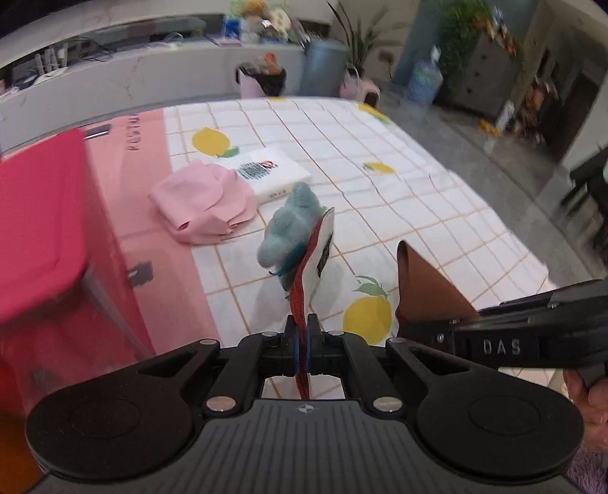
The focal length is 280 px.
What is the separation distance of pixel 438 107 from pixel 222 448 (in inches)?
115.32

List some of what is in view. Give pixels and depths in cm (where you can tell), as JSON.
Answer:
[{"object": "lemon-print checked tablecloth", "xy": [380, 190], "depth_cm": 30.5}, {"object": "red box", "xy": [38, 220]}, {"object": "white tissue pack", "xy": [265, 171], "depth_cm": 27.2}, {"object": "folded pink cloth", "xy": [201, 205], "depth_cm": 21.8}, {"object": "teal plush toy", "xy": [288, 231], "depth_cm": 14.6}]

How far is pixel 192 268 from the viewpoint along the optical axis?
0.195 meters

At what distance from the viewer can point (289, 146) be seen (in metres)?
0.329

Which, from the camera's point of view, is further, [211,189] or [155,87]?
[155,87]

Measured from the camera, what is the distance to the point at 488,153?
5.914ft

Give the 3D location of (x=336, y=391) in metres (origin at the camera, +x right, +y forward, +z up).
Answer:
(0.019, 0.162, -0.086)

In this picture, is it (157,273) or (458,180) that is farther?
(458,180)

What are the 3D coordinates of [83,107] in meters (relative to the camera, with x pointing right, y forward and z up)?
(-1.141, 0.970, 0.751)

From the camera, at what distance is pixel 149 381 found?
61 millimetres

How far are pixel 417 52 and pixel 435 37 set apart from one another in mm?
277

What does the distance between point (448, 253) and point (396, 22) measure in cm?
235.3

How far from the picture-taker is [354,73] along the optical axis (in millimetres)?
1560

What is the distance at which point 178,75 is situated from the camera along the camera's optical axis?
3.783 ft

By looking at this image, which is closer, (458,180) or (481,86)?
(458,180)

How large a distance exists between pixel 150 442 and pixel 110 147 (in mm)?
342

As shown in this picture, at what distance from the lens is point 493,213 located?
339mm

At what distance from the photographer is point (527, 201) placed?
4.777 feet
